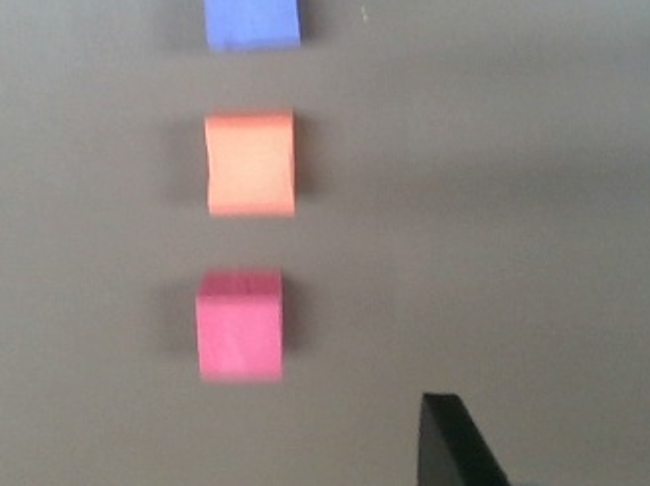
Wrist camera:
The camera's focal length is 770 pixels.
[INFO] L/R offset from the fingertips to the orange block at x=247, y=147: 13 mm right
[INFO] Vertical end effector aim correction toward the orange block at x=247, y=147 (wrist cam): up
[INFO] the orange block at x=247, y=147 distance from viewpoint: 520 mm
